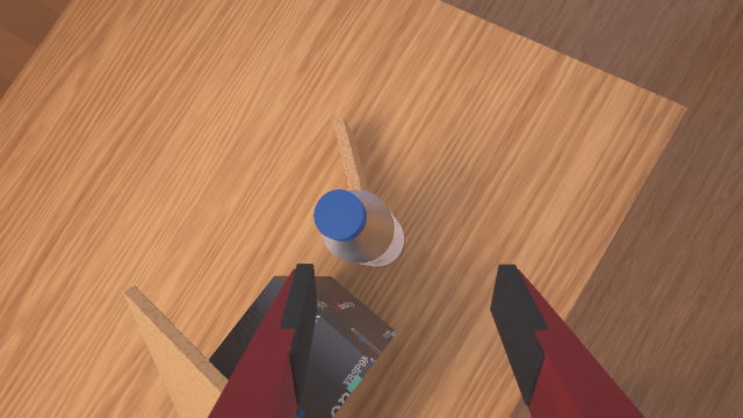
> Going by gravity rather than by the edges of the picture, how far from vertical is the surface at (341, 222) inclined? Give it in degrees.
90
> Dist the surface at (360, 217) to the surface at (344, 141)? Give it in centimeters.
15.7
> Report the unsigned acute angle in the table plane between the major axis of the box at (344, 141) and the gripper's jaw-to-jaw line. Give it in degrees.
75
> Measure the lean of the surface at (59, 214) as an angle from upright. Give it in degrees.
90
